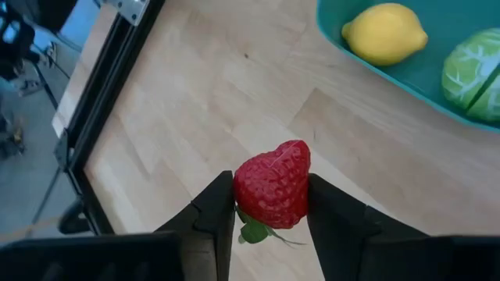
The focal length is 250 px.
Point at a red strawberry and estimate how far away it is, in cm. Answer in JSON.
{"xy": [269, 183], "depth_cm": 9.0}
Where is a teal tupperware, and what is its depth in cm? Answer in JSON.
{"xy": [454, 19], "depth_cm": 18.4}
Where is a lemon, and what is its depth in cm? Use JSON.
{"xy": [384, 35], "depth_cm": 17.4}
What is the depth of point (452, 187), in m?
0.178
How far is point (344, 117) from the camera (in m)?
0.222
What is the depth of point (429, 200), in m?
0.185
